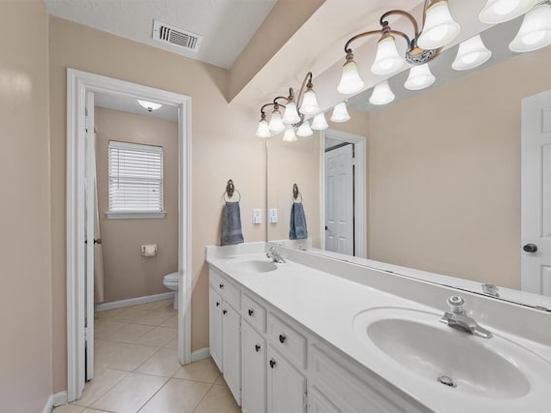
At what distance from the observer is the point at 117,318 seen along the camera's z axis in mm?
2883

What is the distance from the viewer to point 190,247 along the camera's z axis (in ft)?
6.69

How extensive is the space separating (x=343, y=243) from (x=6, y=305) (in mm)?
1574

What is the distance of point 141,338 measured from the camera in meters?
2.46

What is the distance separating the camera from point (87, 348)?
1.85 m

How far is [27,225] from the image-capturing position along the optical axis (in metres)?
1.34

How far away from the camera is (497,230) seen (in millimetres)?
809

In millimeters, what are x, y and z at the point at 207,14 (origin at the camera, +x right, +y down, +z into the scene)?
(-419, -1202, 1618)

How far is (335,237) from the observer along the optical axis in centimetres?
155

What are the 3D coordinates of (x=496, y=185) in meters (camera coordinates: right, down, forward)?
(0.74, -0.07, 0.81)

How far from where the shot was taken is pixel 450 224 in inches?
37.0

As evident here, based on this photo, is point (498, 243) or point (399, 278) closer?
point (498, 243)

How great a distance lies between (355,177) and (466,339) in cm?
84

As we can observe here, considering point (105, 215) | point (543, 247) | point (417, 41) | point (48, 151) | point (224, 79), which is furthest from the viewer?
point (105, 215)

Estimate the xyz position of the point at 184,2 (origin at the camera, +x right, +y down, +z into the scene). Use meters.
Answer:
(-0.53, -1.20, 1.53)

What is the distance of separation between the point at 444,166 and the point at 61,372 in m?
2.48

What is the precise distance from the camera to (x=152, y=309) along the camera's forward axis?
3110 mm

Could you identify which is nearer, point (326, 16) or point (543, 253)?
point (543, 253)

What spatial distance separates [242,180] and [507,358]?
194 centimetres

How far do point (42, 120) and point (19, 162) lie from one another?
0.46m

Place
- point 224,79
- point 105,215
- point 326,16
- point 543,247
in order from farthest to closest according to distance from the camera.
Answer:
1. point 105,215
2. point 224,79
3. point 326,16
4. point 543,247

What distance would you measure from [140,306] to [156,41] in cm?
289

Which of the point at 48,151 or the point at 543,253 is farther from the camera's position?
the point at 48,151
